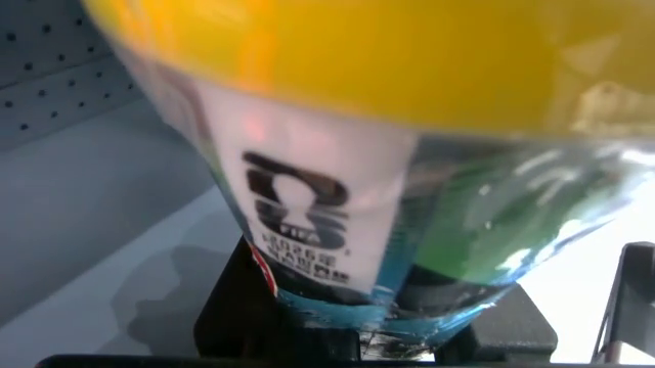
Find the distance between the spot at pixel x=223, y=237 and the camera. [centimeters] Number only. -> 28.4
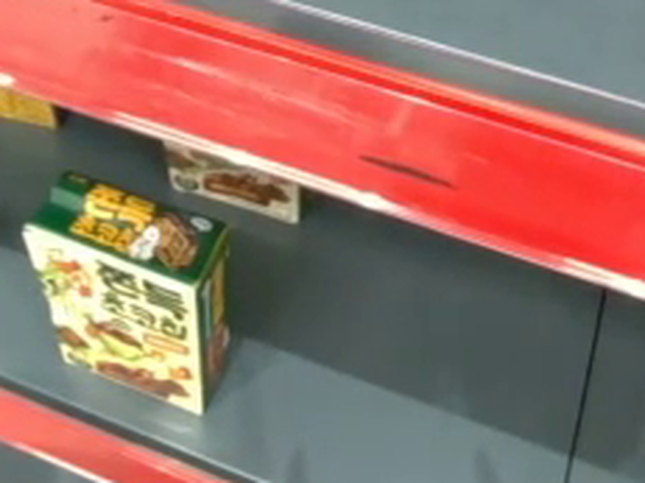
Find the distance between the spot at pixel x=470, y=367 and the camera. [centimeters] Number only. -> 67.5
